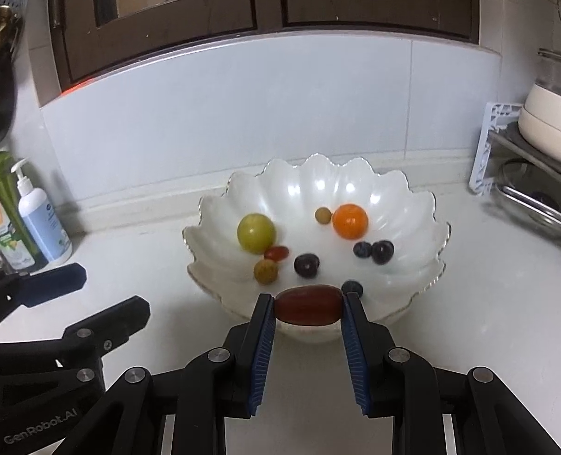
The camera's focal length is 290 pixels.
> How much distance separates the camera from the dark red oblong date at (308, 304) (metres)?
Approx. 0.114 m.
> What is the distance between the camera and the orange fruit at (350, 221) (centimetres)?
Approx. 33.2 cm.
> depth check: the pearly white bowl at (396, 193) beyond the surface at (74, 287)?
Yes.
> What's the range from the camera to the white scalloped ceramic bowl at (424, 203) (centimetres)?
Approx. 30.1 cm.
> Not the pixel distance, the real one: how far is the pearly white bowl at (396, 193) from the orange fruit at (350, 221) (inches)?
Approx. 2.9 in.
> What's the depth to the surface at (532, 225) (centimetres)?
Approx. 32.5 cm.
